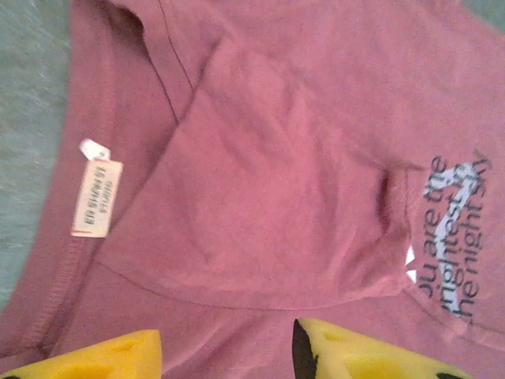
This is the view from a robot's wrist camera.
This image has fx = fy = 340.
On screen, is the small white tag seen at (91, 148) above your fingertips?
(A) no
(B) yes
B

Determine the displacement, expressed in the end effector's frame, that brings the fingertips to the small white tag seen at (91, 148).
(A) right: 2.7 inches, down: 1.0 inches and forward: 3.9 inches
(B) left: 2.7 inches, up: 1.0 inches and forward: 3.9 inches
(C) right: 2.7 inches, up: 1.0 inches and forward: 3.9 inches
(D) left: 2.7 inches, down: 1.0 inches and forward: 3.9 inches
B

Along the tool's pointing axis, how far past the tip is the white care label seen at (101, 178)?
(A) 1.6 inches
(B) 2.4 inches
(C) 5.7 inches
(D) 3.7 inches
D

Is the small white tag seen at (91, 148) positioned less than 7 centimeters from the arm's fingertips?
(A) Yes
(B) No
B

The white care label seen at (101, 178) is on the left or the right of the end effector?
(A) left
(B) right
A

